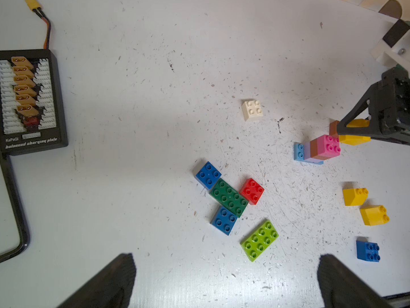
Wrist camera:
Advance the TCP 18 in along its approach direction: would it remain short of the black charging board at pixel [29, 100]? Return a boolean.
false
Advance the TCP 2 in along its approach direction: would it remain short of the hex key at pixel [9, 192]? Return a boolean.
true
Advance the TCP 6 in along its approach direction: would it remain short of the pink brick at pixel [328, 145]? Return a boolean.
true
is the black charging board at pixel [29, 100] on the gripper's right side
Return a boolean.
false
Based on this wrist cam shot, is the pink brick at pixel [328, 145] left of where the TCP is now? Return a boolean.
false
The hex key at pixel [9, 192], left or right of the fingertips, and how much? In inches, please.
11.3 in to the left
